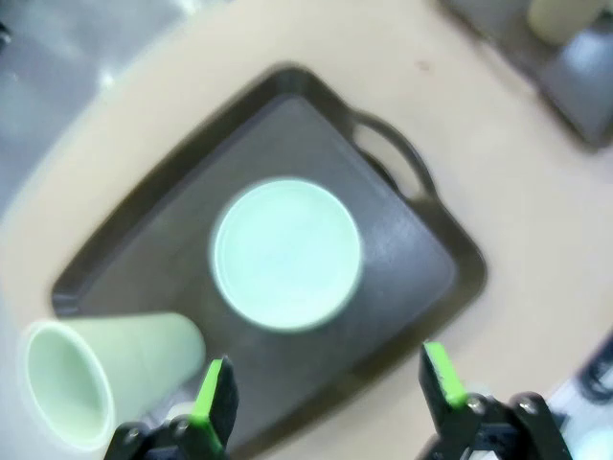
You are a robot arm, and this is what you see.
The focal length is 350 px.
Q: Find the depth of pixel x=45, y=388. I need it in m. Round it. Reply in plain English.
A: Along the camera's viewing axis, pixel x=45, y=388 is 0.18 m out.
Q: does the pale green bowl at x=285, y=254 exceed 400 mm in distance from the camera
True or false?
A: false
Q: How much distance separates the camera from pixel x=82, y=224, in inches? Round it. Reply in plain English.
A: The camera sees pixel x=82, y=224 at a depth of 14 in.
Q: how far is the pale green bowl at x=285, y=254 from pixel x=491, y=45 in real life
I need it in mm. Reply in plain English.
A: In the real scene, pixel x=491, y=45 and the pale green bowl at x=285, y=254 are separated by 317 mm, point to point.
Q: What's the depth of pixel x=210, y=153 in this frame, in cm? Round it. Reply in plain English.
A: The camera sees pixel x=210, y=153 at a depth of 33 cm.
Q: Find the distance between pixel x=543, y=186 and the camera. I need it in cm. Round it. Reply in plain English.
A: The distance between the lens and pixel x=543, y=186 is 29 cm.
